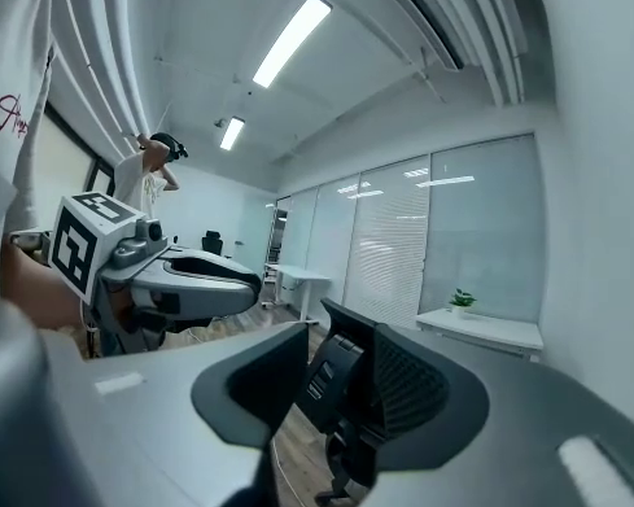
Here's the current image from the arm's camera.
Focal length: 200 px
Q1. What's the range from the camera to point x=433, y=301? Tell me briefly.
A1. Its depth is about 191 centimeters.

Q2. Tell me the distance from the camera to point x=511, y=339. Tell me briefly.
A2. I'd say 90 centimeters.

Q3. Please tell me the depth of point x=237, y=129 as seen from the camera. Tell me briefly.
A3. Around 303 centimeters.

Q4. Which of point x=397, y=79 and point x=192, y=161 is at the greater distance from the camera? Tell me briefly.
A4. point x=192, y=161

